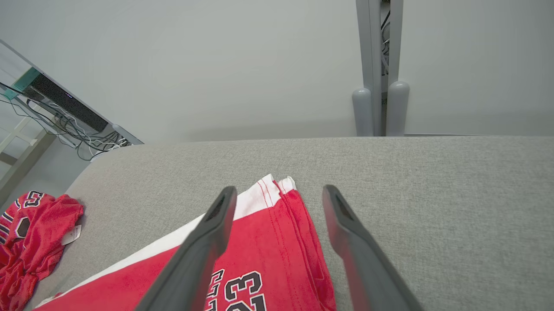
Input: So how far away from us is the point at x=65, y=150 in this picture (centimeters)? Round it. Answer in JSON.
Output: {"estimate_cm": 147}
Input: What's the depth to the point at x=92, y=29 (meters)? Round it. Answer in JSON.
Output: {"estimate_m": 0.50}
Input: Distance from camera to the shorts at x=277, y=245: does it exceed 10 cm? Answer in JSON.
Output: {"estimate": true}
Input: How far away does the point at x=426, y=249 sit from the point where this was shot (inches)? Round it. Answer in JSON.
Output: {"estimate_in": 7}
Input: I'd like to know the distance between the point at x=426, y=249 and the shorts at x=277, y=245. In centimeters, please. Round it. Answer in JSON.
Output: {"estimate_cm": 14}
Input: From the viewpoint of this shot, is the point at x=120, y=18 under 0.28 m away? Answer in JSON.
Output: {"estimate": false}
